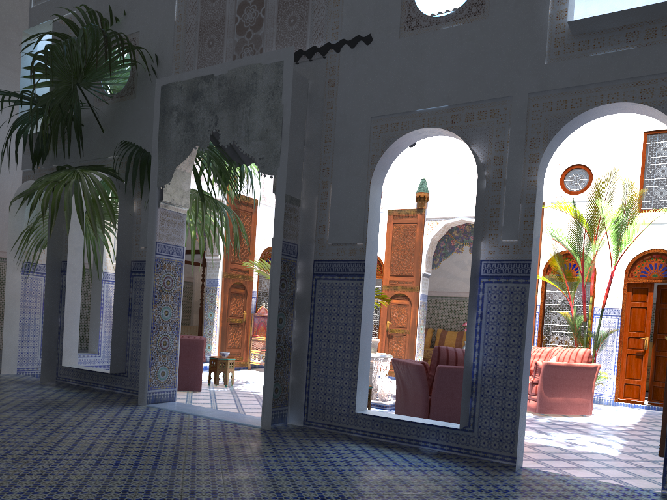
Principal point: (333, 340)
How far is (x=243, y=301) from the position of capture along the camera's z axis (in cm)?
836

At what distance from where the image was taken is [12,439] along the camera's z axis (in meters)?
2.92

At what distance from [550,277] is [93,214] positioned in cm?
513

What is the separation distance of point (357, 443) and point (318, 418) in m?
0.46

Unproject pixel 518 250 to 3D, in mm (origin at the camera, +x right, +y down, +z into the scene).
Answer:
(995, -484, 3075)

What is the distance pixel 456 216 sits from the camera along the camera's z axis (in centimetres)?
805

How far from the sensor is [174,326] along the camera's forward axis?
4.38m

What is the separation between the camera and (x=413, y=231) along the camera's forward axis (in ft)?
27.3

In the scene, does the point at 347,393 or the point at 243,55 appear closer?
the point at 347,393

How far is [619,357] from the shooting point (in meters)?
6.96

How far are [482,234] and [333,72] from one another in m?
1.51

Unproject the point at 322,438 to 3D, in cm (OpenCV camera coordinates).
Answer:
(-7, 59, 345)

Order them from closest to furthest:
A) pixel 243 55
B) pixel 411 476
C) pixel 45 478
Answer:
pixel 45 478
pixel 411 476
pixel 243 55

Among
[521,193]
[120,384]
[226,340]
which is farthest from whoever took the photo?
[226,340]

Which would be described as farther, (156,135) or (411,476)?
(156,135)

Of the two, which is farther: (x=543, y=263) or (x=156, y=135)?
(x=543, y=263)

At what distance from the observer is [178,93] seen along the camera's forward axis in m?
4.03

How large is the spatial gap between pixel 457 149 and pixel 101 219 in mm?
5272

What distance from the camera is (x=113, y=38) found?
191 inches

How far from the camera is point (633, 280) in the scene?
22.6ft

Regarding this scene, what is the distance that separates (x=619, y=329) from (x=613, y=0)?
160 inches

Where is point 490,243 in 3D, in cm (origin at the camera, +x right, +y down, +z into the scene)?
(87, -53, 315)

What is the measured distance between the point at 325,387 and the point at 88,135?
325 cm
